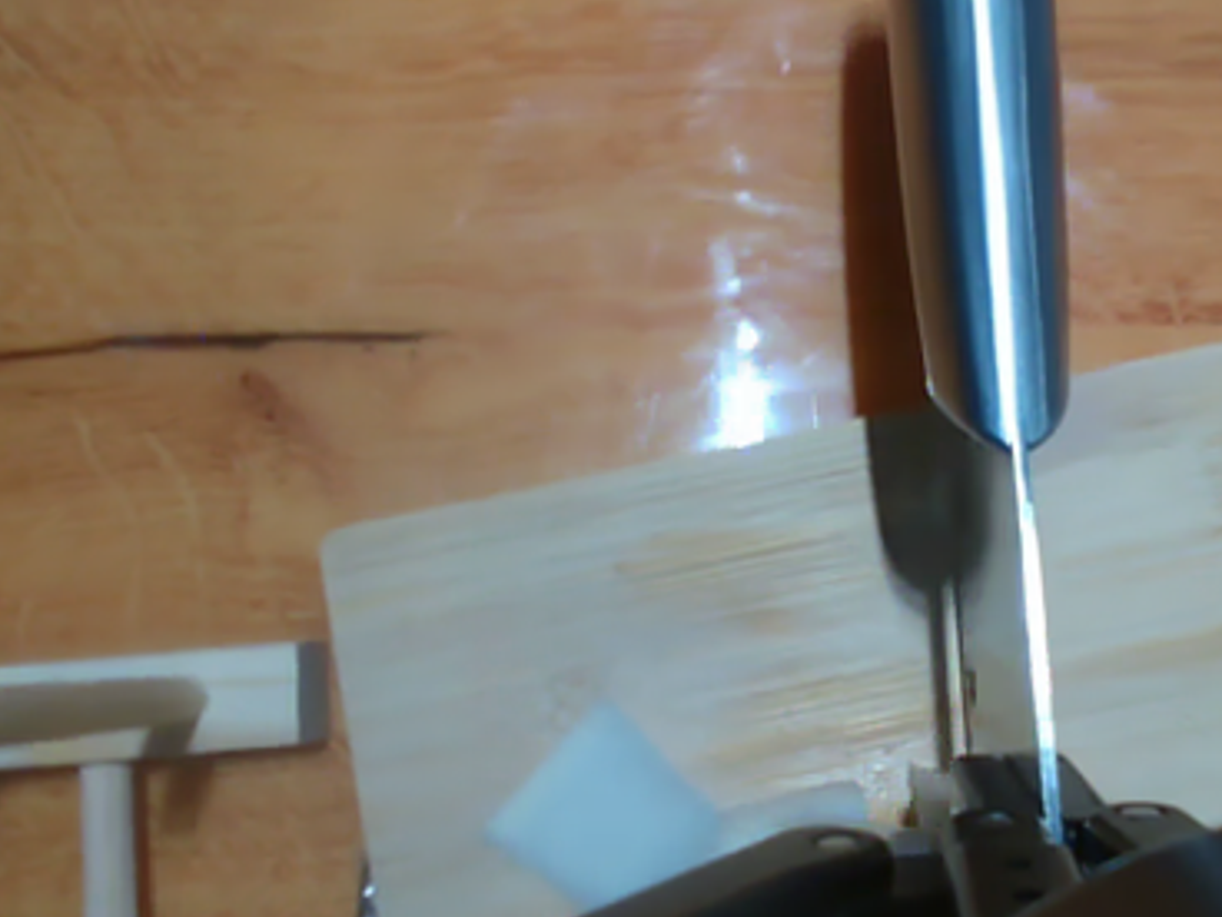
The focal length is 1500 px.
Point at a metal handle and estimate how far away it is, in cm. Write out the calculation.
Location: (977, 81)
Opposite edges: (902, 148), (1061, 141)
Size in the image = sqrt((1061 - 902)^2 + (148 - 141)^2) = 159 px
Physical size ≈ 2.0 cm
Distance from the camera = focal length * physical size / size in the image = 1500 * 2.0 / 159 = 18.9 cm
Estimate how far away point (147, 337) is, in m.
0.312
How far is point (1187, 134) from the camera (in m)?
0.316
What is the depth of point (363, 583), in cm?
28.6
